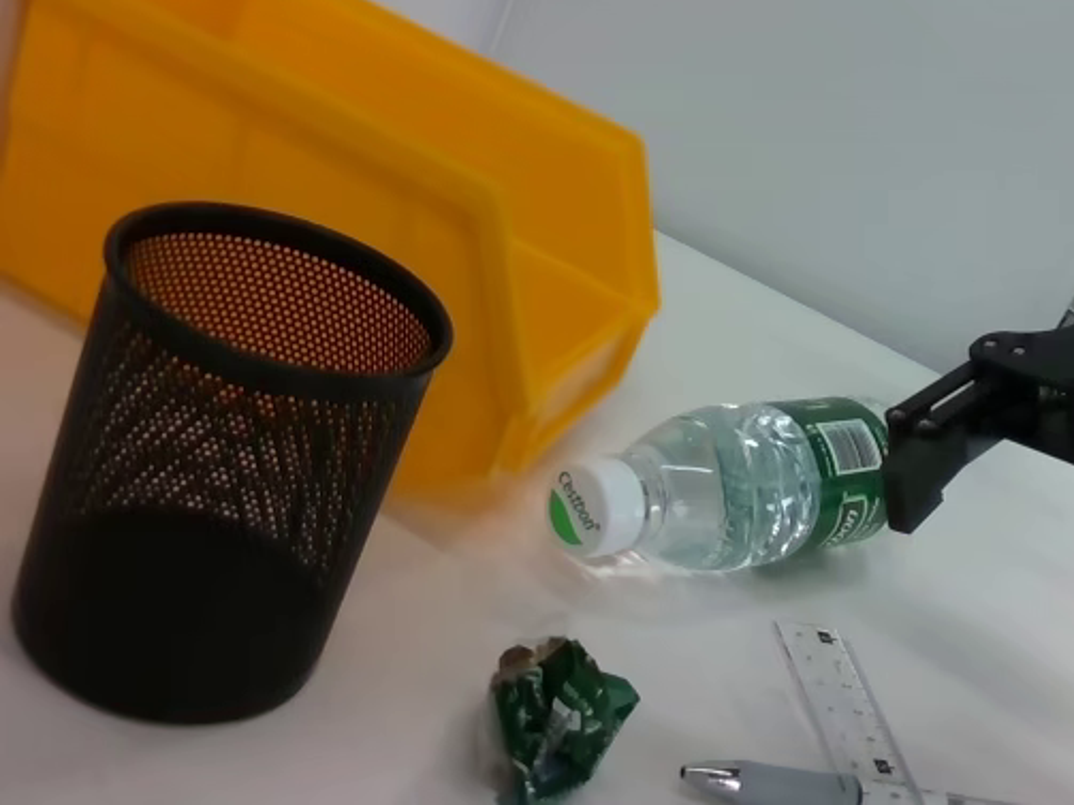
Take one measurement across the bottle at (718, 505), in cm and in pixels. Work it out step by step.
Physical size ≈ 6.0 cm
Edge pixels: (712, 407), (723, 573)
Size in pixels = √((723 - 712)² + (573 - 407)²) = 166 px
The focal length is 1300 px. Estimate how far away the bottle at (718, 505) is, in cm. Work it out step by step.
Depth = focal length · physical size / size in pixels = 1300 · 6.0 / 166 = 47.0 cm
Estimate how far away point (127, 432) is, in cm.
29.2
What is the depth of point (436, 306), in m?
0.34
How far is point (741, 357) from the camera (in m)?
0.69
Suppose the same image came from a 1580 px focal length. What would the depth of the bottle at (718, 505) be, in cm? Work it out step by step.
Depth = focal length · physical size / size in pixels = 1580 · 6.0 / 166 = 57.1 cm
